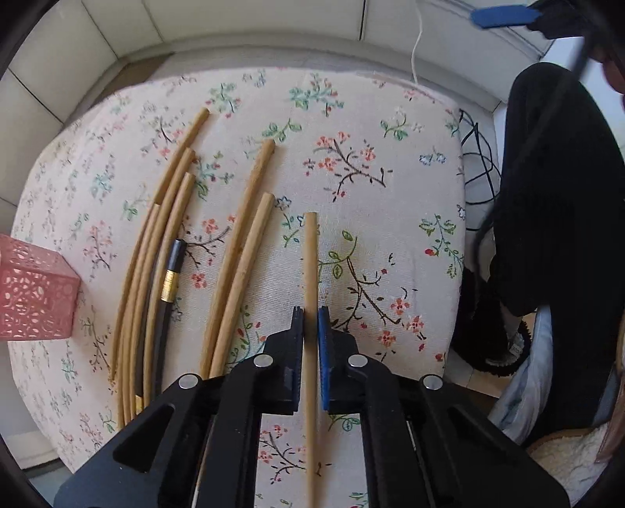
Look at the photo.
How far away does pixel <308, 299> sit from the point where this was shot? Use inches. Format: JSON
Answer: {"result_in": 4.9}
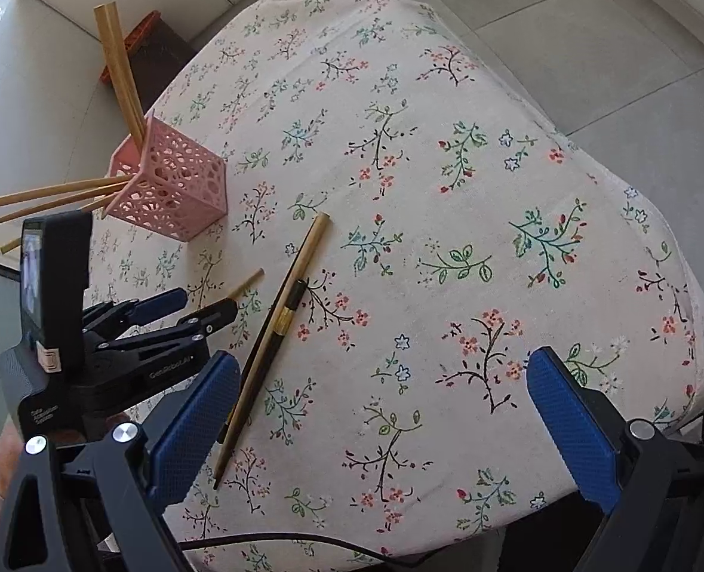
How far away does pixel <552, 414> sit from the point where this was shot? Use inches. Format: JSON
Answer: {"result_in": 3.6}
